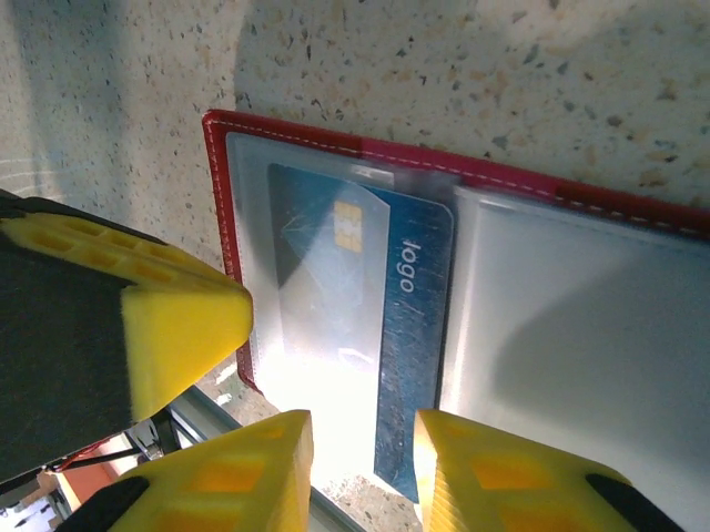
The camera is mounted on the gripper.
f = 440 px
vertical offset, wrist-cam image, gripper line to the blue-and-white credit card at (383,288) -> up by 0.021 m
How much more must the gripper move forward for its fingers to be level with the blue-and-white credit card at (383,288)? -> 0.025 m
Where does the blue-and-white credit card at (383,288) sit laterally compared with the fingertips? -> right by 0.005 m
